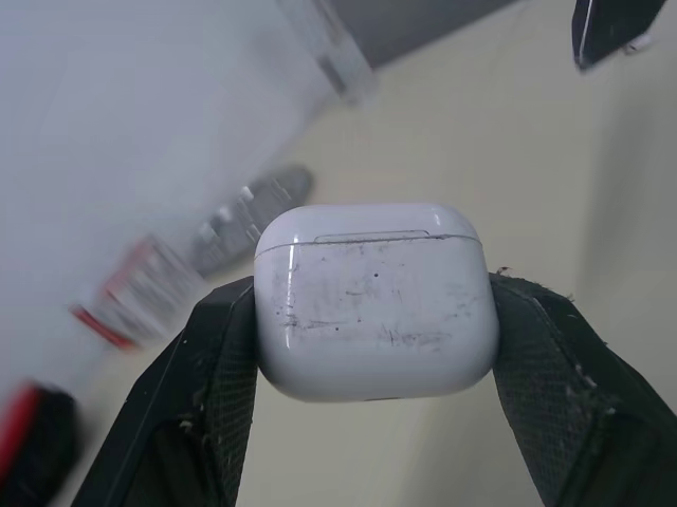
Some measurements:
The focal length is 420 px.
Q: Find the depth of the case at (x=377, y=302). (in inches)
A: 3.3 in
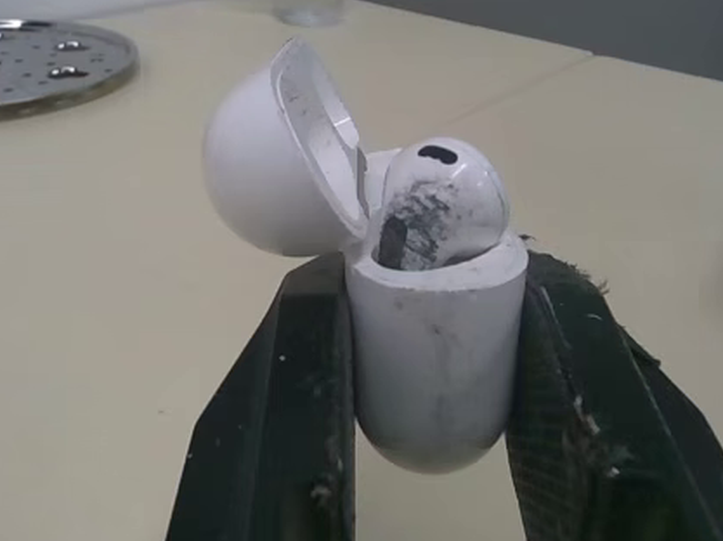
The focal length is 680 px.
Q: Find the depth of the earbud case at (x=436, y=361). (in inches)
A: 2.9 in
